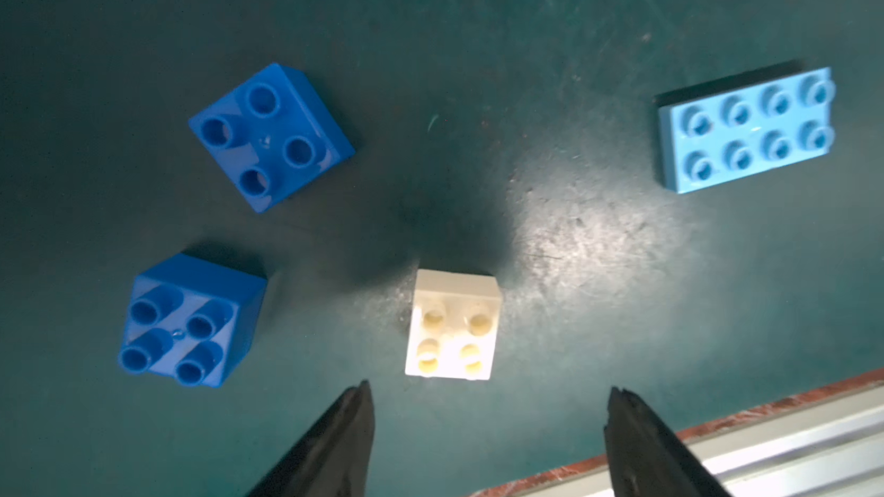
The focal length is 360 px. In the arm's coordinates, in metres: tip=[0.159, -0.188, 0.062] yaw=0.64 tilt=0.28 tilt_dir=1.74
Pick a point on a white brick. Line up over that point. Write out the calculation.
White brick: at (453, 327)
Going straight down, the gripper lands at: (478, 340)
Offset right in the image ≈ -0.009 m
Offset up in the image ≈ 0.005 m
Image right, in the arm's axes = (cos(yaw), sin(yaw)) = (cos(0.64), sin(0.64)) = (0.802, 0.597)
Image up, in the arm's axes = (-sin(yaw), cos(yaw)) = (-0.597, 0.802)
Move = offset right × image right + offset up × image up = -0.009 × (0.802, 0.597) + 0.005 × (-0.597, 0.802) = (-0.010, -0.001) m
Goal = tip + move = (0.159, -0.188) + (-0.010, -0.001) = (0.149, -0.189) m
Distance to move = √((-0.010)² + (-0.001)²) = 0.010 m
Lined up already (within 0.02 m)? 0.010 < 0.02, so yes
